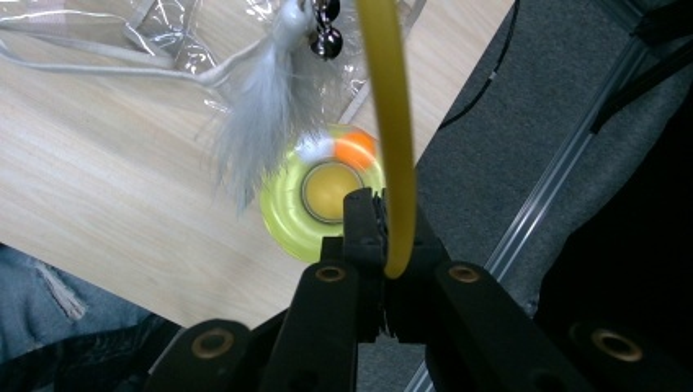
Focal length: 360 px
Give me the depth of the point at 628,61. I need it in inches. approx. 47.3 inches
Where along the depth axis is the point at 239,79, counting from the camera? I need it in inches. approx. 15.4 inches
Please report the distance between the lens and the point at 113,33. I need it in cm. approx. 36.6 centimetres
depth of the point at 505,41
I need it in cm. approx. 111.1 centimetres
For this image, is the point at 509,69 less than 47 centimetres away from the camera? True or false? false
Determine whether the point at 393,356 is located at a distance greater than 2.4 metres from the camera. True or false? false
